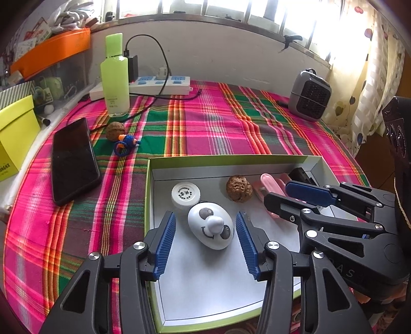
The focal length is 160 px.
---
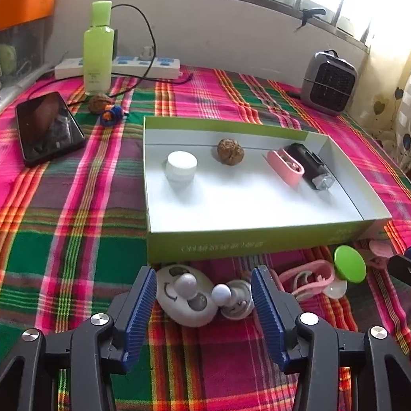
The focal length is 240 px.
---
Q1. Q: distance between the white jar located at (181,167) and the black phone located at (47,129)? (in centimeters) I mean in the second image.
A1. I get 17.5 centimeters.

